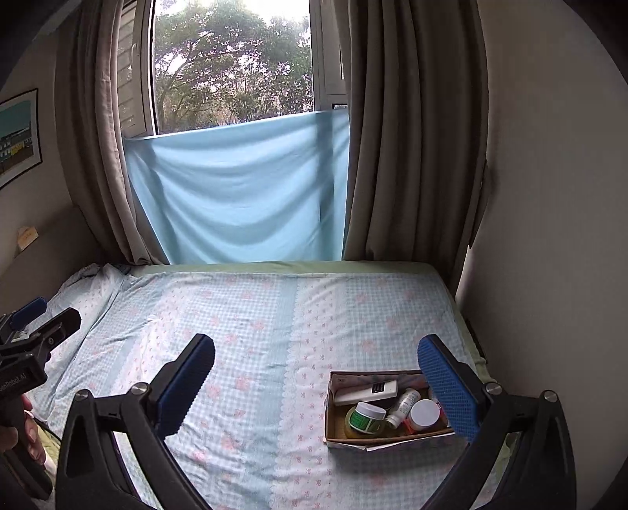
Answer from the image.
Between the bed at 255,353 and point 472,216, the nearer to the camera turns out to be the bed at 255,353.
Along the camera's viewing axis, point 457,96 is 598 millimeters out.
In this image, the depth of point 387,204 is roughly 895 millimeters.
